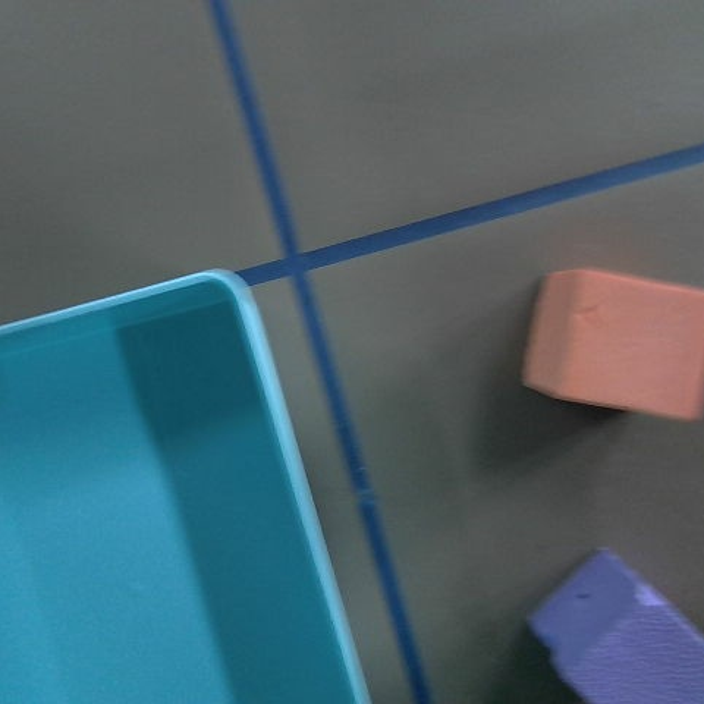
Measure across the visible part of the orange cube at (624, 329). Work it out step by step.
True size ~ 6.4 cm
Edges: (611, 406), (634, 278)
Size in pixels = sqrt((634 - 611)**2 + (406 - 278)**2) = 130 px
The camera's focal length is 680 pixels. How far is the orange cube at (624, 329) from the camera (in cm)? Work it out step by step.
Distance from the camera = focal length * true size / size in pixels = 680 * 6.4 / 130 = 33.5 cm
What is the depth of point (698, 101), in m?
0.363
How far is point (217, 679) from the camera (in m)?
0.414
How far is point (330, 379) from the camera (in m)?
0.392
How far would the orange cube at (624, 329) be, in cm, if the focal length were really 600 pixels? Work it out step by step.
Distance from the camera = focal length * true size / size in pixels = 600 * 6.4 / 130 = 29.5 cm
